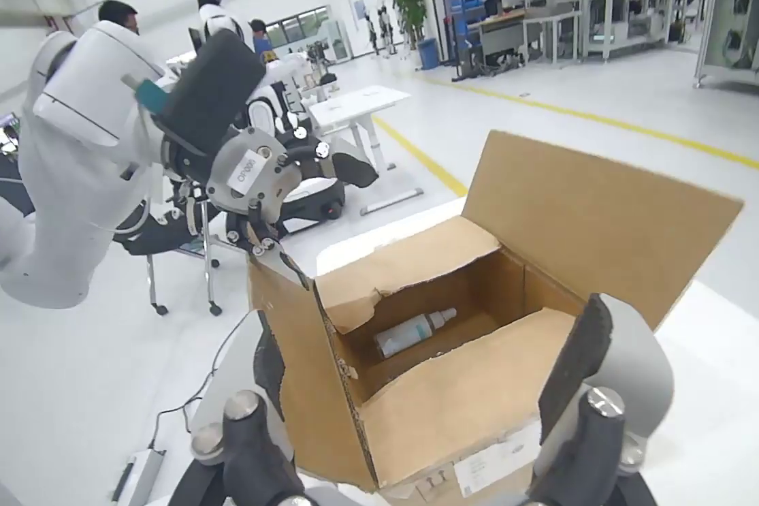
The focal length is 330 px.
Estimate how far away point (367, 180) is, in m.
0.312
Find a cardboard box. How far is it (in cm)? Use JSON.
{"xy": [552, 227], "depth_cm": 34.7}
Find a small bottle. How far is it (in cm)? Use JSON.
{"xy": [418, 327], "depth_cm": 49.9}
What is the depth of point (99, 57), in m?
0.226
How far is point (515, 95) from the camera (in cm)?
360.7
